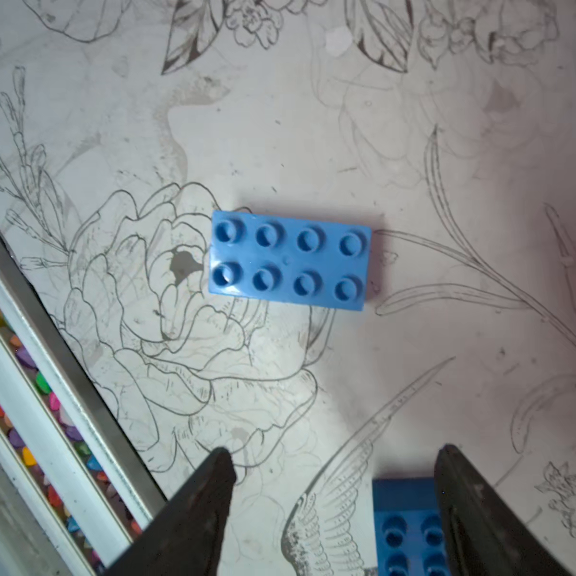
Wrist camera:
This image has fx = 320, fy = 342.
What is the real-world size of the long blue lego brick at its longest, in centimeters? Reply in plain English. Looks like 6.3 centimetres.
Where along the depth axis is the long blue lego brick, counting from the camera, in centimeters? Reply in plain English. About 12.7 centimetres from the camera.
